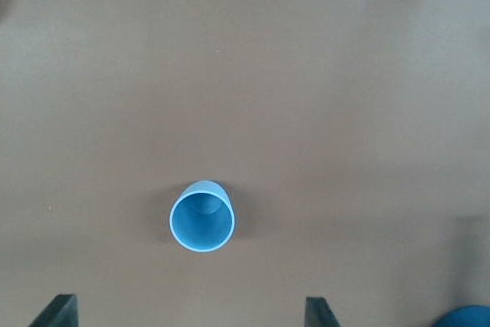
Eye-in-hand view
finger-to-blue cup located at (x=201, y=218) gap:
395 mm
